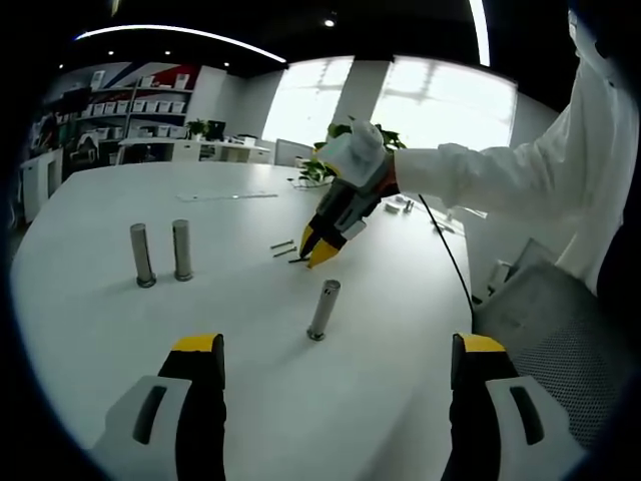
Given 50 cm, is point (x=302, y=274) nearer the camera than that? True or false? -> True
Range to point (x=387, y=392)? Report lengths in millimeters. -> Roughly 148 mm
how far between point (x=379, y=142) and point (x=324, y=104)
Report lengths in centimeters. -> Roughly 340.2 cm
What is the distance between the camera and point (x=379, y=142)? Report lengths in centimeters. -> Roughly 21.8 cm
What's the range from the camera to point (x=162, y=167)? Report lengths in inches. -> Roughly 22.9 in
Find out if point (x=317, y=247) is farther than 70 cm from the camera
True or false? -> False
